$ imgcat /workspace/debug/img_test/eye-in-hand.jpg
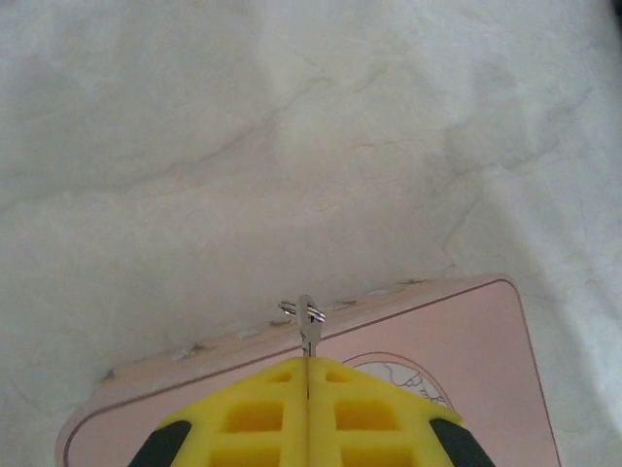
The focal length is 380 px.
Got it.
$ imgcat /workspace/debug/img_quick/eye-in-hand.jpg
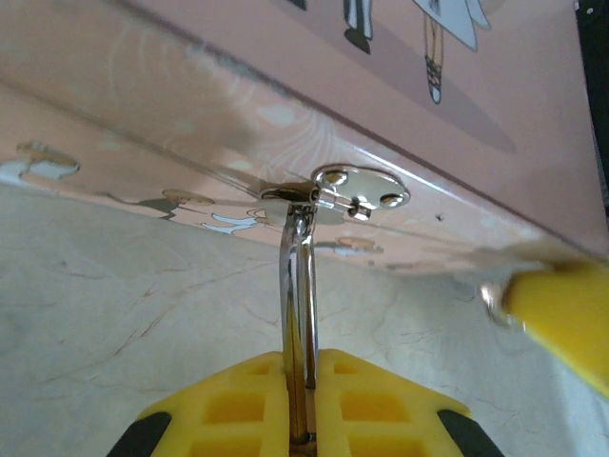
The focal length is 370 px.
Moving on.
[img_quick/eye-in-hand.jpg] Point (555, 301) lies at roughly 4.8 in from the camera.
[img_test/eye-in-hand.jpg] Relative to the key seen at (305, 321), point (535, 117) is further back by 11.1 in.
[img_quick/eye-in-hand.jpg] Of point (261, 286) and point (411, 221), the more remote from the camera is point (261, 286).
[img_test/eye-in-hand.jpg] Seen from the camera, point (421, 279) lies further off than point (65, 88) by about 3.2 in.
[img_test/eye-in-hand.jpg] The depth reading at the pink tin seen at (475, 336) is 8.3 in.
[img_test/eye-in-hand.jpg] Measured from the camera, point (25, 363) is 8.0 in away.
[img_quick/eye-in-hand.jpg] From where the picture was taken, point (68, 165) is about 3.2 in away.
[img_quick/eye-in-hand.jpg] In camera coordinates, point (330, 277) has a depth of 6.5 in.
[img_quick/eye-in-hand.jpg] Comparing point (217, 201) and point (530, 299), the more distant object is point (530, 299).
